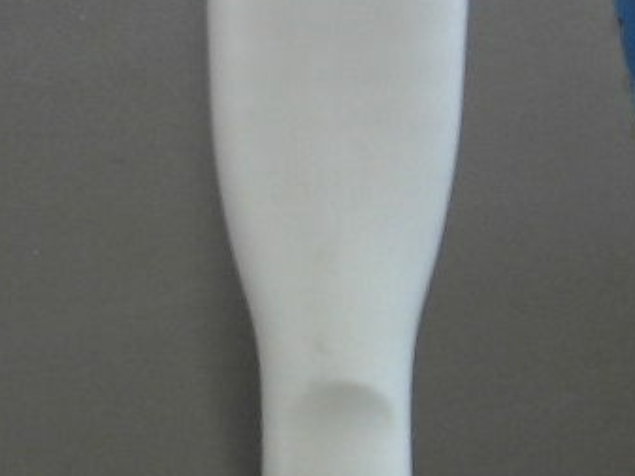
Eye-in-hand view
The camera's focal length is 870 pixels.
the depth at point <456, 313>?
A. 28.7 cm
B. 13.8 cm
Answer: A. 28.7 cm
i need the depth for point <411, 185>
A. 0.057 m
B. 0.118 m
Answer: B. 0.118 m
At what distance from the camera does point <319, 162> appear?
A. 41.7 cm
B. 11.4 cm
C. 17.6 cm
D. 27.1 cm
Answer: B. 11.4 cm
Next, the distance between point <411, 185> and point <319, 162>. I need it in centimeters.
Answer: 1.3 cm
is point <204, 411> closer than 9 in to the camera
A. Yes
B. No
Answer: B. No
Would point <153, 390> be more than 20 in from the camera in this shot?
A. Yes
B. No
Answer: B. No
